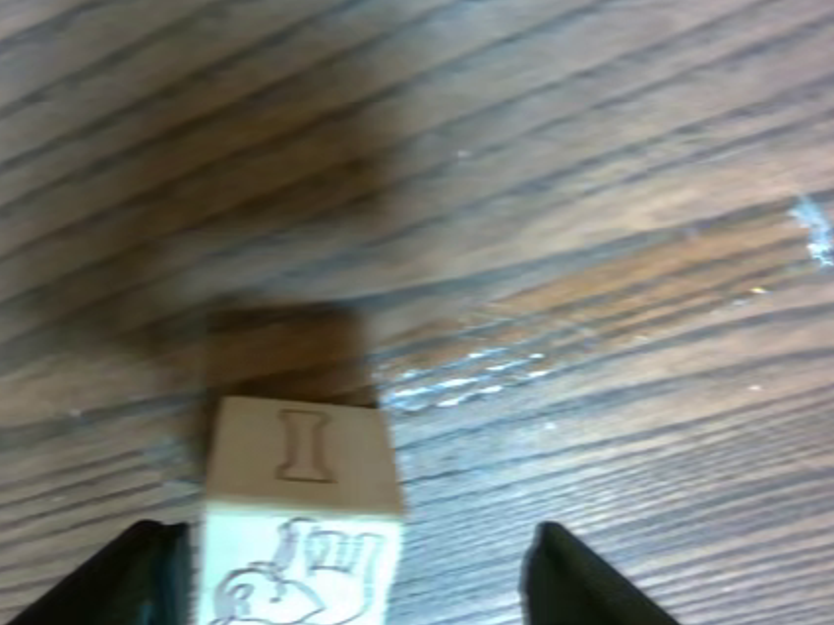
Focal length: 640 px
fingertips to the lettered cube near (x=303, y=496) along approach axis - 0.5 centimetres
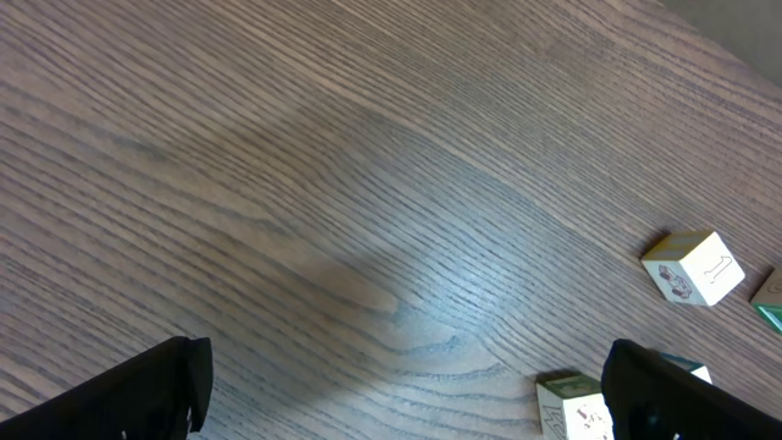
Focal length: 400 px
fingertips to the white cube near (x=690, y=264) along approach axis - 11.0 centimetres
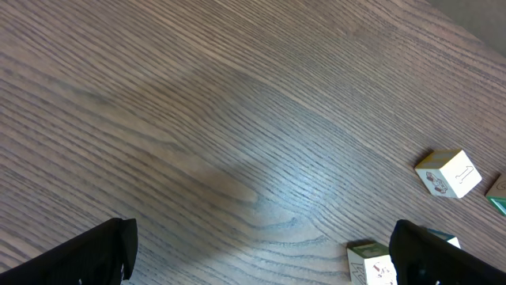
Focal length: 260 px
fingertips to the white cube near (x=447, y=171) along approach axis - 11.0 centimetres
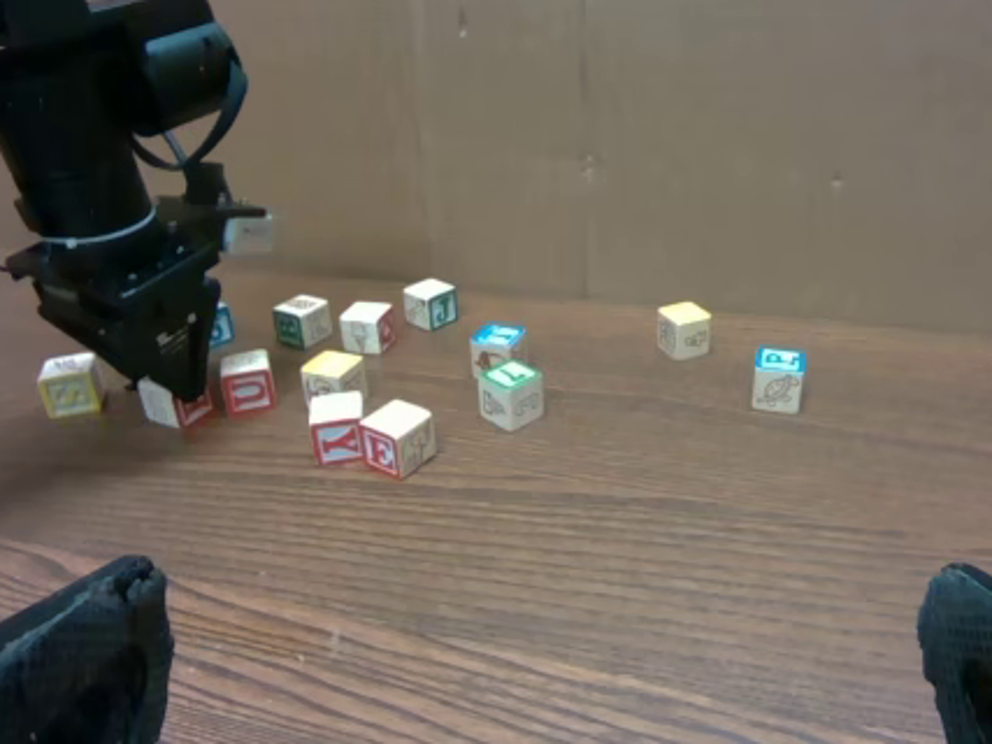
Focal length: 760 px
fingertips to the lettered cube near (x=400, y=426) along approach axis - 28.7 centimetres
